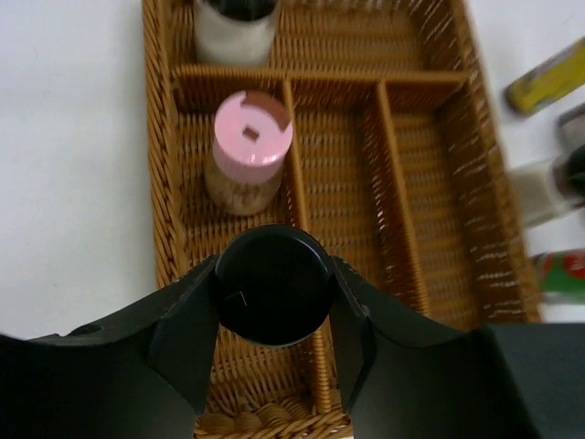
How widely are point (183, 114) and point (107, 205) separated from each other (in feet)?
0.333

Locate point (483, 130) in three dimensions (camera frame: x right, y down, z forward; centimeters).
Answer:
(17.6, -8.4, 31.5)

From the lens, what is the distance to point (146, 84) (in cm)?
26.0

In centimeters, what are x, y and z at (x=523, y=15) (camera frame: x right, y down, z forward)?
(29.7, -26.2, 44.1)

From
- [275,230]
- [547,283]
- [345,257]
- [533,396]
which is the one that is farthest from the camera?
[547,283]

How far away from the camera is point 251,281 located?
11.6 cm

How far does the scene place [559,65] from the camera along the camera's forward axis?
13.52 inches

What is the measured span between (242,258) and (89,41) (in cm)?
31.5

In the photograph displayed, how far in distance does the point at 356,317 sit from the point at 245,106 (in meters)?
0.163

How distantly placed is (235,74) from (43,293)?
0.225 m

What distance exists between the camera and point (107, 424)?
0.062 meters

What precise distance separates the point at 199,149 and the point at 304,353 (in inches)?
7.63

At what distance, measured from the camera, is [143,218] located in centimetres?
29.9

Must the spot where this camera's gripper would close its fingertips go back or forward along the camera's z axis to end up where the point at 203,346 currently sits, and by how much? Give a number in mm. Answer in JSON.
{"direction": "back", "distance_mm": 36}

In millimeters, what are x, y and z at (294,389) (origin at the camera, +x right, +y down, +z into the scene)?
(7, 132, 285)

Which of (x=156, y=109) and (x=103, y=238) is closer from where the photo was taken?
(x=156, y=109)

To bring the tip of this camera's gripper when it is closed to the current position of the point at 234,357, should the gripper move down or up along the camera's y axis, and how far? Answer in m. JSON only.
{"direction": "down", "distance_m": 0.089}

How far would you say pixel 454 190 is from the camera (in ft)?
1.158

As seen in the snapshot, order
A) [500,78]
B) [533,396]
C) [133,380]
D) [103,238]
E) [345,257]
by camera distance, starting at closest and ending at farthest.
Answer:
[533,396] < [133,380] < [103,238] < [345,257] < [500,78]

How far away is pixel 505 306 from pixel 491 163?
126 millimetres

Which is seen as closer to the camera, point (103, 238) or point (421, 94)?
point (103, 238)

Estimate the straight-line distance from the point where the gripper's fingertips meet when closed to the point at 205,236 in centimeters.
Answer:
16.3

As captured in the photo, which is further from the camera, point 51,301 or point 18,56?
point 18,56

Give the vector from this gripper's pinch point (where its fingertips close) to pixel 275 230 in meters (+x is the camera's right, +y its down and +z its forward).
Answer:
(0.001, -0.015, -0.032)

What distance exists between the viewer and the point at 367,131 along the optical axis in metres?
0.334

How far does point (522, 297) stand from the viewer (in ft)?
0.962

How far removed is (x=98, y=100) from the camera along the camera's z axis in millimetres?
310
